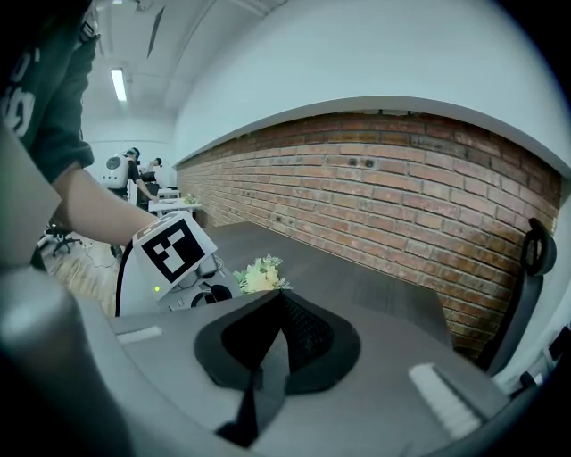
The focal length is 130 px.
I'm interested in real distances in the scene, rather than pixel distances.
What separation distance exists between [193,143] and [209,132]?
615mm

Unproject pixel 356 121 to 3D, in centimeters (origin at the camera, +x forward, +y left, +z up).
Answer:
(46.7, -32.2, 45.8)

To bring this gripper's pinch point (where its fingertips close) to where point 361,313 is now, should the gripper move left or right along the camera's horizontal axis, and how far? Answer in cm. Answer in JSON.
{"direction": "right", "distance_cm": 22.4}

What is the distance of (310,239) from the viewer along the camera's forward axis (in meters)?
0.723

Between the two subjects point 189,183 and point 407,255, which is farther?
point 189,183

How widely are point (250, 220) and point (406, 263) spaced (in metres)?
1.004

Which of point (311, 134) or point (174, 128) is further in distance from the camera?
point (174, 128)

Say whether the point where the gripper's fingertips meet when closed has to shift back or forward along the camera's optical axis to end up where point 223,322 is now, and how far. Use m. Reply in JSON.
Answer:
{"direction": "back", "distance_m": 0.047}

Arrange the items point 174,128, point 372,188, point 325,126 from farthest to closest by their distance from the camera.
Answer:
1. point 174,128
2. point 325,126
3. point 372,188

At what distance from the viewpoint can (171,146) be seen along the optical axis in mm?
2749

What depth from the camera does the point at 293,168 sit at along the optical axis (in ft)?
2.384

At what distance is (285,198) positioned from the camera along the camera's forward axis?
2.594 ft

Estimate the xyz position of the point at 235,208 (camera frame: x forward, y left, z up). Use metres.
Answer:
(1.167, 0.426, 0.153)

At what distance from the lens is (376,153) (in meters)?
0.452

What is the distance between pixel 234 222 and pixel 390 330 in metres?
1.260

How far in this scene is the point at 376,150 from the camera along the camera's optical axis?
0.449 m

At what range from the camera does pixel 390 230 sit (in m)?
0.465

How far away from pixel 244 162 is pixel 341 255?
95.9 centimetres

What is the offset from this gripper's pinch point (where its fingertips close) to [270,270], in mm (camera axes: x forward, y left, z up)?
(295, 32, -84)

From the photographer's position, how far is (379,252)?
50.1 cm

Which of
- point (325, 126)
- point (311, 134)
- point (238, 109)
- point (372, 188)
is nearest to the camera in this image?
point (372, 188)

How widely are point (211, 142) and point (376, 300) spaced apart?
1.631m

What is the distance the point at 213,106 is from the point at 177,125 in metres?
2.717

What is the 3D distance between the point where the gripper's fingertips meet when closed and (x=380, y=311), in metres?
0.403

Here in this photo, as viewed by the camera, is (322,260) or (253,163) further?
(253,163)

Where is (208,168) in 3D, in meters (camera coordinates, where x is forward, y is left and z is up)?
(1.496, 0.944, 0.719)

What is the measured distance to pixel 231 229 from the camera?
2.732ft
